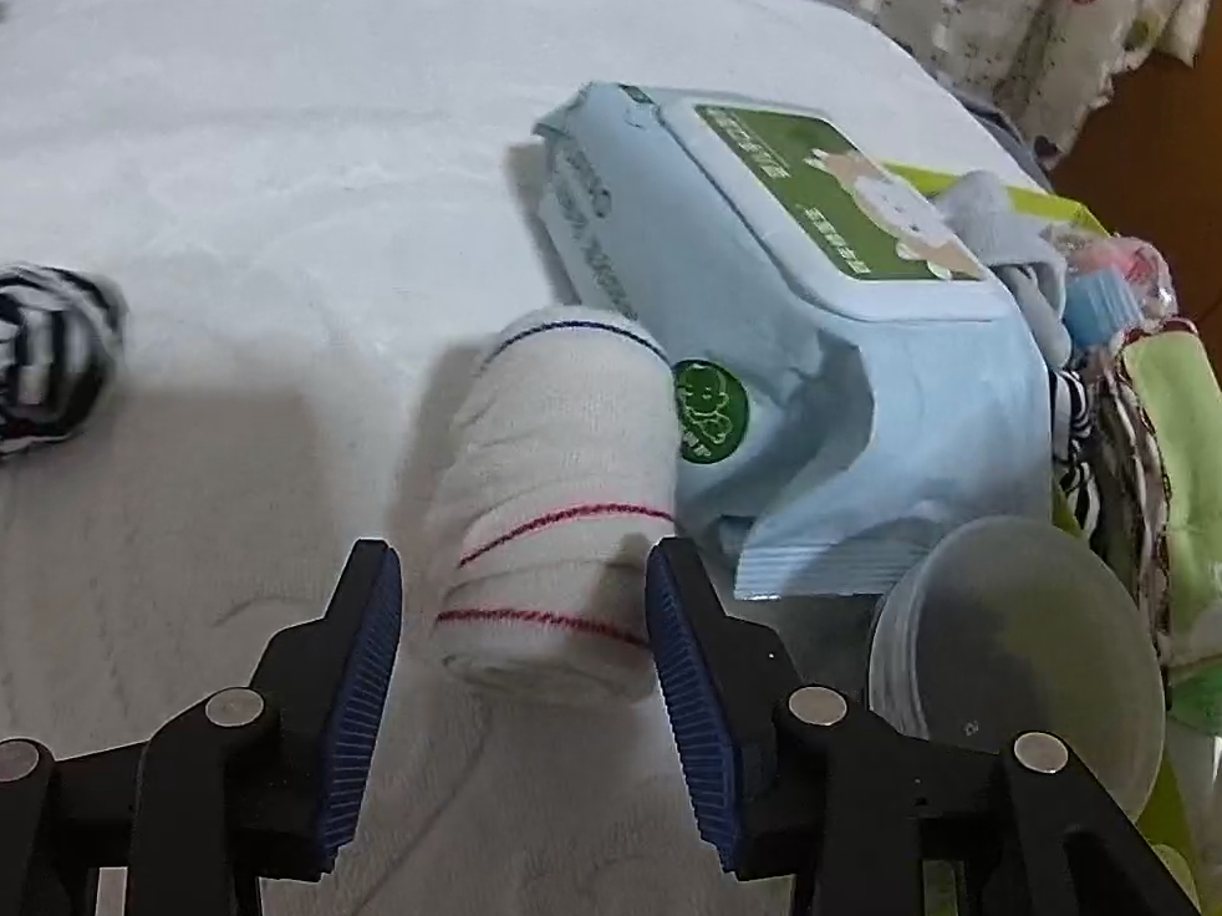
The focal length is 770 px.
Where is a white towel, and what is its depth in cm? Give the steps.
Location: (551, 507)
Opposite edges: (438, 486), (672, 518)
Apparent size = sqrt((672 - 438)^2 + (518 - 486)^2) = 236 px
True size: about 4.3 cm
Distance from the camera = focal length * true size / apparent size = 770 * 4.3 / 236 = 14.0 cm
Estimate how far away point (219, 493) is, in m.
0.164
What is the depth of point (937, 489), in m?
0.142
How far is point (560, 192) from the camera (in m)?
0.223
